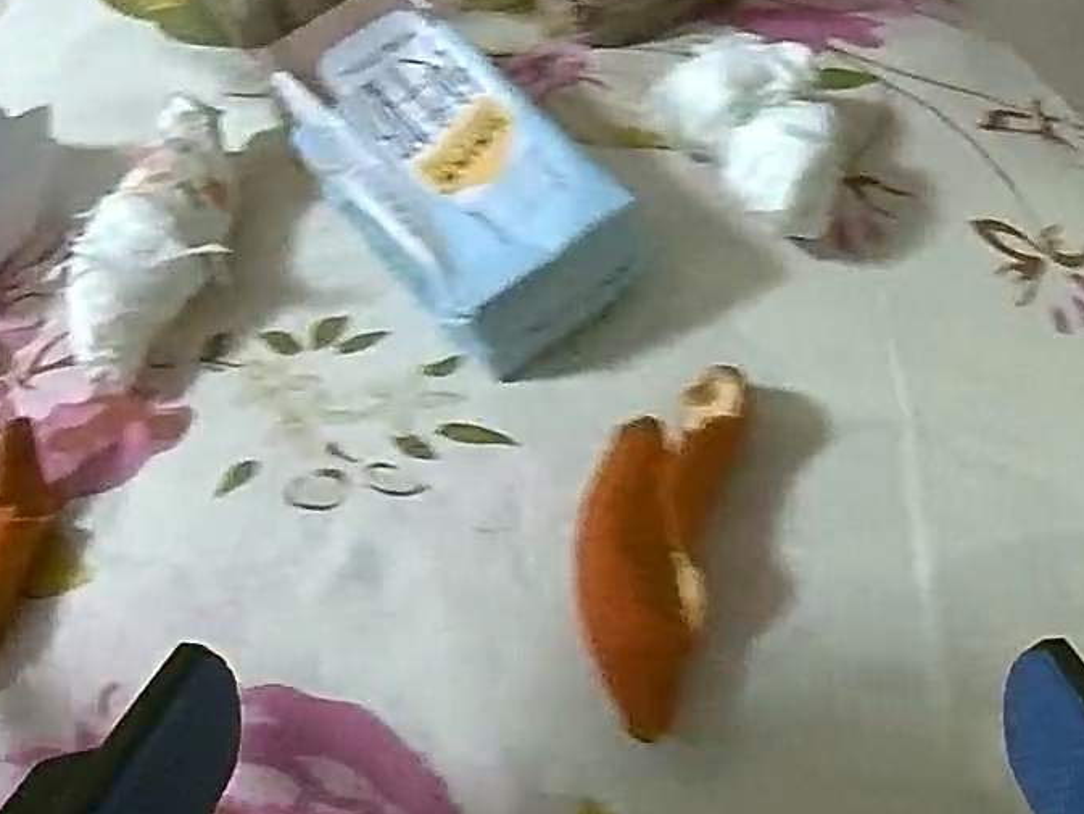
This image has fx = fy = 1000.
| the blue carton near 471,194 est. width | 55 millimetres |
